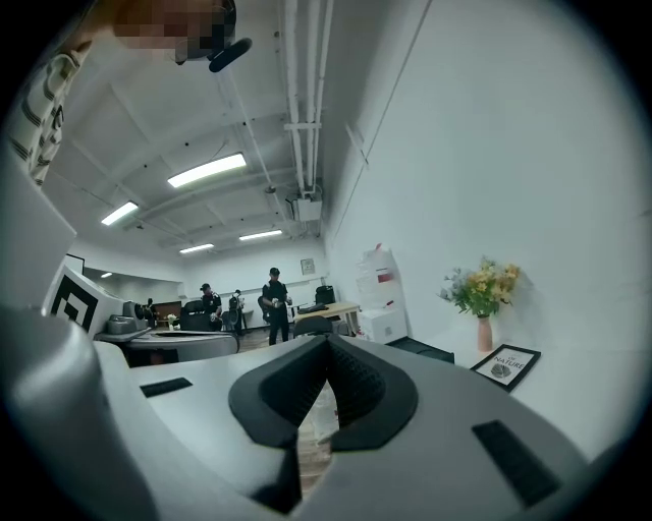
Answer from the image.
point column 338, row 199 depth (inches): 94.8
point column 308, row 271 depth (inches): 197.2
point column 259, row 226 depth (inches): 164.5
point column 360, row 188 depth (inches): 60.4
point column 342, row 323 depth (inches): 131.7
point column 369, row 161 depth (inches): 47.3
